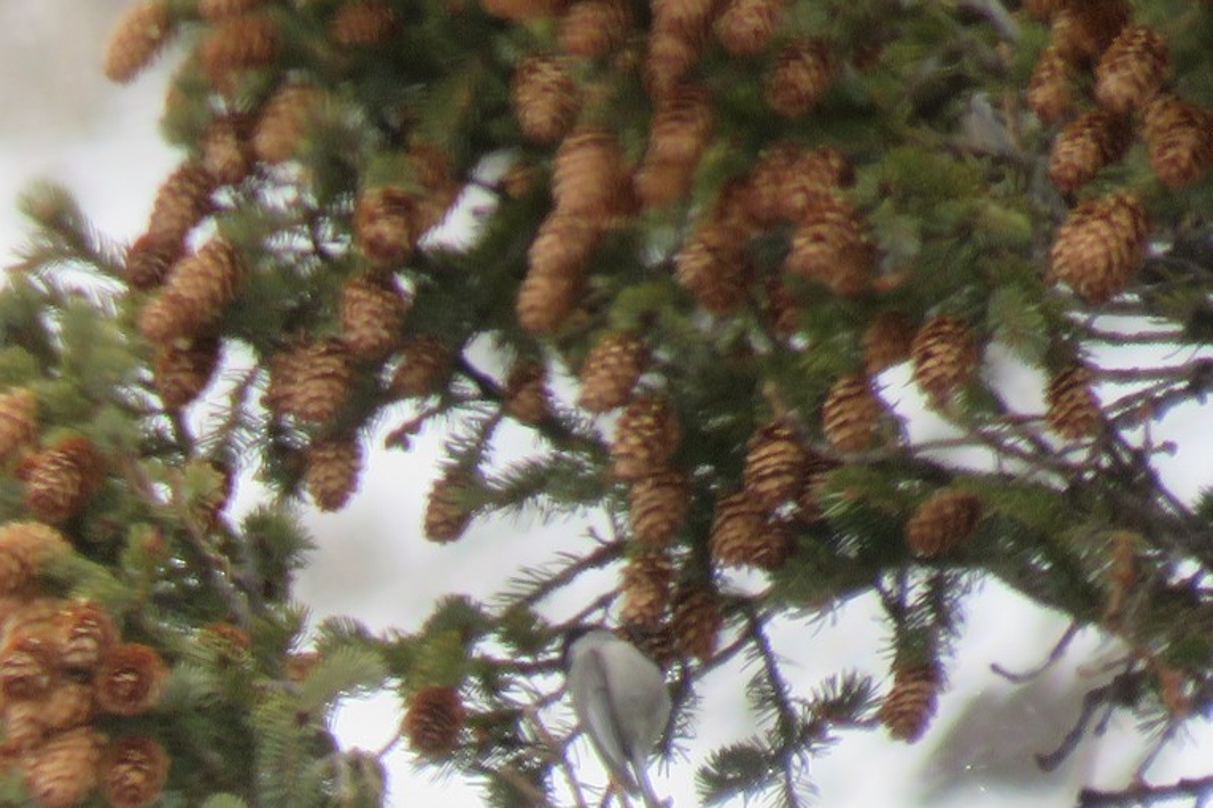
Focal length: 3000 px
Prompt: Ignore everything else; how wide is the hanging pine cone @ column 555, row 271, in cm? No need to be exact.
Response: That'd be about 3 cm.

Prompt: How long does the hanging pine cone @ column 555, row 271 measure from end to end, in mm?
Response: 55 mm or so.

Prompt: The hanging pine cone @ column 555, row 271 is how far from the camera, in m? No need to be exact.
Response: The camera is 1.31 m from the hanging pine cone @ column 555, row 271.

